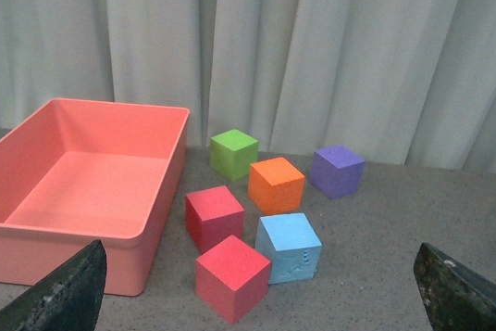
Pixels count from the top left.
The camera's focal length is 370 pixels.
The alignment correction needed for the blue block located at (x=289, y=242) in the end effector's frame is 0.068 m right and 0.200 m down.
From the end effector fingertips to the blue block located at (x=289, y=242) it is 0.337 m.
